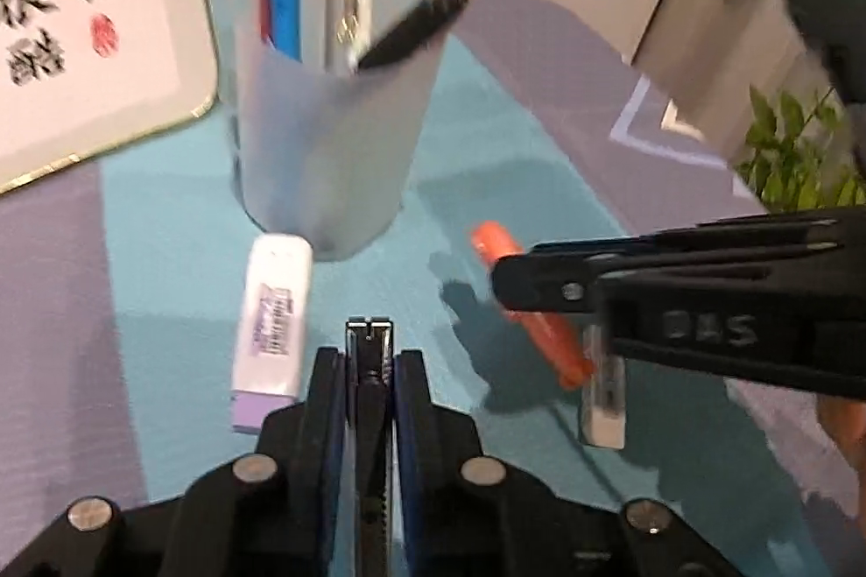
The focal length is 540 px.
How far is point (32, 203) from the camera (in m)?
0.222
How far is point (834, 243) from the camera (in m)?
0.107
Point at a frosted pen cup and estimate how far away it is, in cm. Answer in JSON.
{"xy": [327, 143], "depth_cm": 18.3}
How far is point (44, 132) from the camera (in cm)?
22.4
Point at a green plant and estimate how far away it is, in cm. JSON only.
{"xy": [799, 163], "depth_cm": 44.8}
